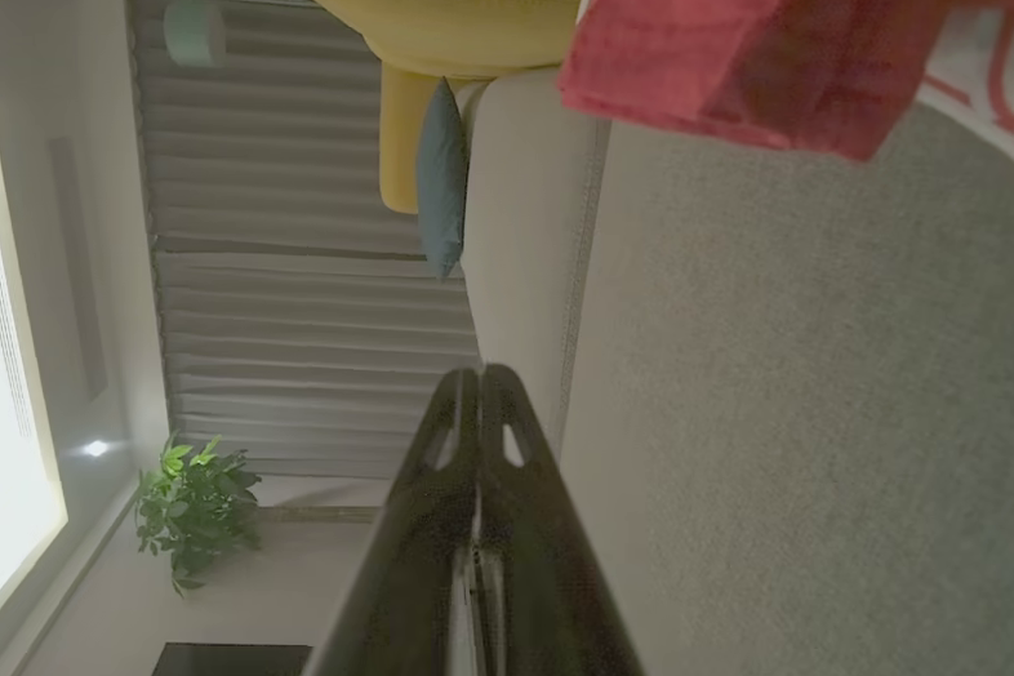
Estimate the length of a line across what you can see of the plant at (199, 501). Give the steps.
Real size ≈ 70.7 cm
Opposite edges: (140, 544), (247, 468)
Size in the image = √((247 − 140)² + (544 − 468)²) = 131 px
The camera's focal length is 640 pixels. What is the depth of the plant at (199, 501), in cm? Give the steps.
Depth = focal length × real size / size in the image = 640 × 70.7 / 131 = 345.4 cm
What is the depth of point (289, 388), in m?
4.27
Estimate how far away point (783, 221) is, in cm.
20.0
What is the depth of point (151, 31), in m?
3.44
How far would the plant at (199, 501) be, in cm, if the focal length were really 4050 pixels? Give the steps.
Depth = focal length × real size / size in the image = 4050 × 70.7 / 131 = 2185.8 cm
